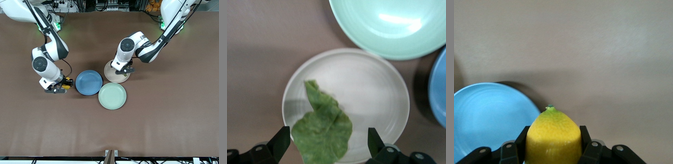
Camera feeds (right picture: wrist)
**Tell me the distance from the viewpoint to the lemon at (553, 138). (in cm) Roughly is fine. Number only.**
12

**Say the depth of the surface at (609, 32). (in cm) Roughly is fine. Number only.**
23

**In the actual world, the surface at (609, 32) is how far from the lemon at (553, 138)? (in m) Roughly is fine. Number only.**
0.20

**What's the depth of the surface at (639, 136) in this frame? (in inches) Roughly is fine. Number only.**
10

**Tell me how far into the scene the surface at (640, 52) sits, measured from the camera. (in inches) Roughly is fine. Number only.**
9

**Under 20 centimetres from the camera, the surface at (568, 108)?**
Nope

